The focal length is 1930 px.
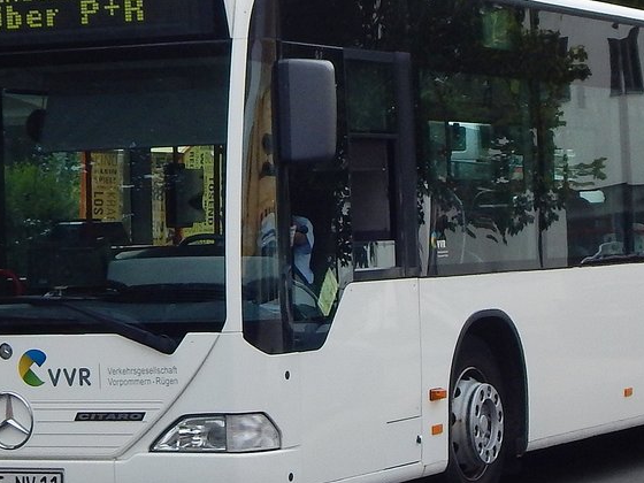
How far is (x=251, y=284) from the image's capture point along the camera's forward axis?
889 cm

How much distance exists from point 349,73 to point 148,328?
5.85 ft

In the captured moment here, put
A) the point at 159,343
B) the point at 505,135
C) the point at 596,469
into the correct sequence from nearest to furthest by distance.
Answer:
the point at 159,343
the point at 505,135
the point at 596,469

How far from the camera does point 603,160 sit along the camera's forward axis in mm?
12554

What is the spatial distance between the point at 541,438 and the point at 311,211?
9.57 ft

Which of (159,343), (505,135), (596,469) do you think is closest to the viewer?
(159,343)

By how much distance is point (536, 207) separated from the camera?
11655mm

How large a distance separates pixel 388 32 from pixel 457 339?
1.75 metres

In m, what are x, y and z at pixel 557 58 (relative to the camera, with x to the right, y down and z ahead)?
(1.46, -1.14, 12.02)

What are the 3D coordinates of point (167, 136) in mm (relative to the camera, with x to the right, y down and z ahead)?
(-722, -491, 9013)

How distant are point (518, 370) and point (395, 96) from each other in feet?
6.74

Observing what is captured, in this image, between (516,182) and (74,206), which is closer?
(74,206)

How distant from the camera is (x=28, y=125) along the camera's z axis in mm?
9247

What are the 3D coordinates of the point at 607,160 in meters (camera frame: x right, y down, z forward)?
(1.86, -0.53, 12.62)

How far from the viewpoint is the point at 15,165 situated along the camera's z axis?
9.27 meters

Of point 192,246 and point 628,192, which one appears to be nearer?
point 192,246

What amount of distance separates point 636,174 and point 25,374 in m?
5.36

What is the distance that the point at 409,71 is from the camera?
33.8ft

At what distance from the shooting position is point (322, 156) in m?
8.86

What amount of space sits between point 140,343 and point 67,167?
94cm

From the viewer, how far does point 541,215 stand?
11.7 m

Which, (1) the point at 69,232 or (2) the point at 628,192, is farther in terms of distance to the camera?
(2) the point at 628,192

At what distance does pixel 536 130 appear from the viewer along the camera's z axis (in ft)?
38.2
